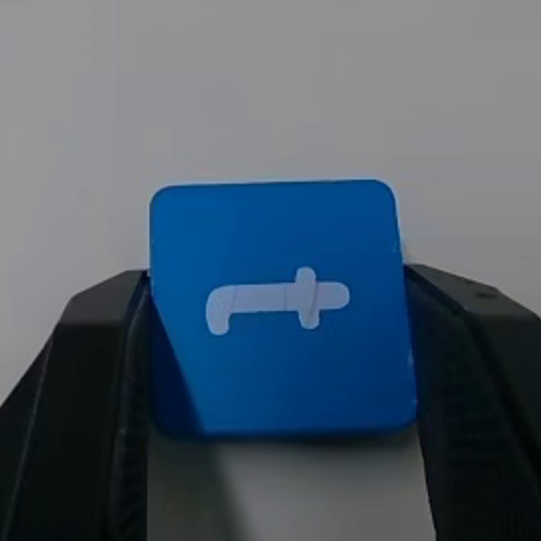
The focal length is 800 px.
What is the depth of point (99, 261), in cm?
10.6
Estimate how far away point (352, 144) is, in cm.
11.0
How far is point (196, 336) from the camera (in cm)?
8.9
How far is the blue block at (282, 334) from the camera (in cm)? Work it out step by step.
Real size ≈ 2.9 cm
Edge pixels: (277, 185), (286, 435)
Size in pixels = √((286 − 277)² + (435 − 185)²) = 250 px
Distance = focal length × real size / size in pixels = 800 × 2.9 / 250 = 9.3 cm
